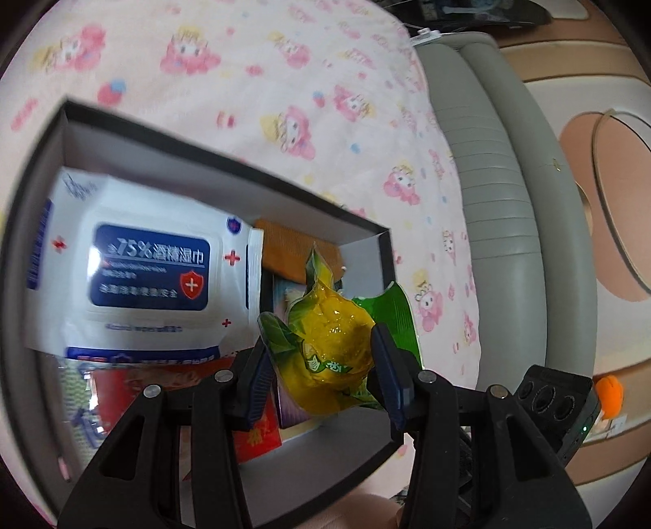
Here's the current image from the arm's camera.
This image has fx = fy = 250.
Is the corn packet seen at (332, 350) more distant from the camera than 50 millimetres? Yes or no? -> Yes.
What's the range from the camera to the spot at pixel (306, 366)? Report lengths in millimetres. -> 108
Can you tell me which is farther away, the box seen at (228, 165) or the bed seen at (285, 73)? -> bed
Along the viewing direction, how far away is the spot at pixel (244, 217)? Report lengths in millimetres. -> 185
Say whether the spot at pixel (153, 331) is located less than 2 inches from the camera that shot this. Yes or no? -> No.
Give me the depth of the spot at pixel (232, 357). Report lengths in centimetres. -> 15.2
